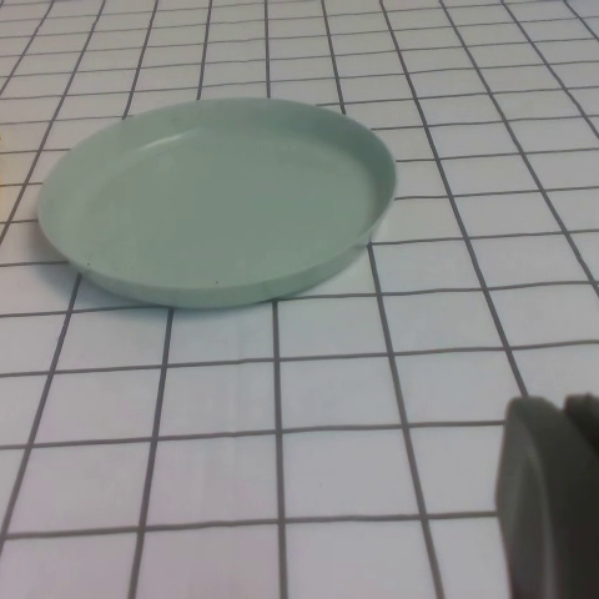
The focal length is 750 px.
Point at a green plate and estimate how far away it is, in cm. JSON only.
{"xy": [207, 202], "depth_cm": 41.3}
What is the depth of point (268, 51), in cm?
58.7
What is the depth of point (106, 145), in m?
0.445
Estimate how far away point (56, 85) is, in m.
0.556
